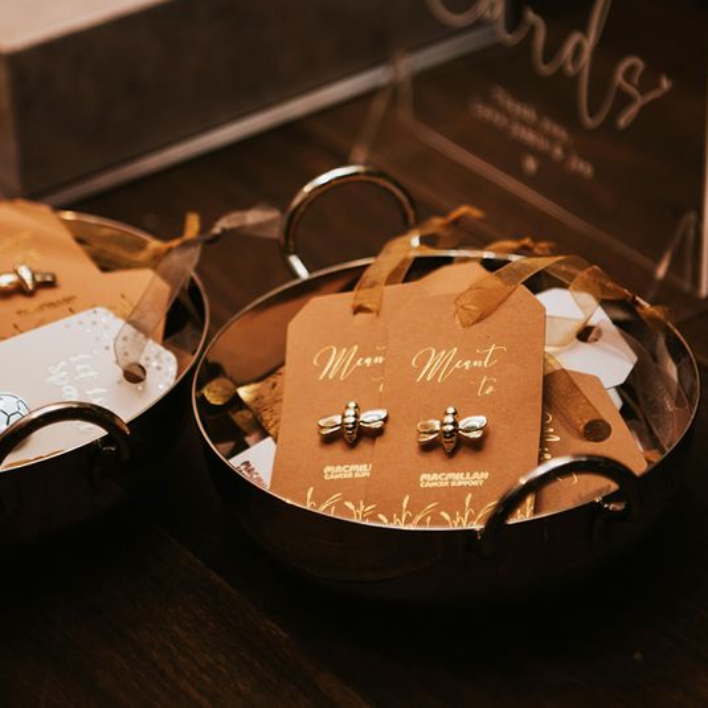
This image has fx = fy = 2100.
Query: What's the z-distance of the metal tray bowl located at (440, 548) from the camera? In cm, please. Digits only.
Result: 70.9
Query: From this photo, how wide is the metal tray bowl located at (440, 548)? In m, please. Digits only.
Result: 0.166
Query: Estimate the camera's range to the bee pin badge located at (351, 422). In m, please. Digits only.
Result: 0.761
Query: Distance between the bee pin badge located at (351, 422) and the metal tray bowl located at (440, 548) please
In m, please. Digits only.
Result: 0.071
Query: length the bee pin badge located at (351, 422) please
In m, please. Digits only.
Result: 0.025
